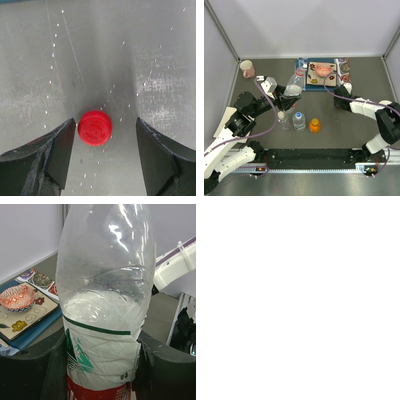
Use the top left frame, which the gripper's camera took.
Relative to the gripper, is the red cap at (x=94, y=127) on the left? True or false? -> true
